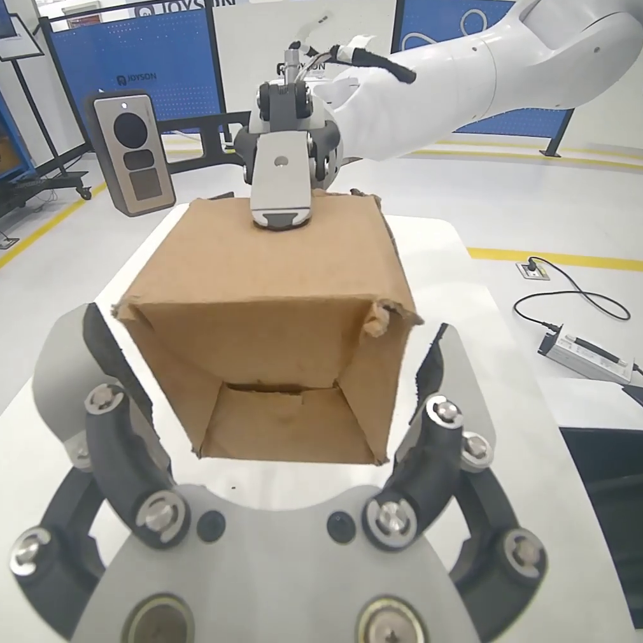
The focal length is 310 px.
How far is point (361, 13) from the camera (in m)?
2.098
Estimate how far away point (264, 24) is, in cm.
223.3
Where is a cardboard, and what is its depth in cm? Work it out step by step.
Pixel: (271, 340)
Edge pixels: (119, 319), (410, 329)
Apparent size = sqrt((410 - 119)^2 + (329 - 319)^2) = 291 px
Actual size ≈ 7.1 cm
Depth = focal length * actual size / apparent size = 310 * 7.1 / 291 = 7.6 cm
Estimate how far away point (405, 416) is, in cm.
31.8
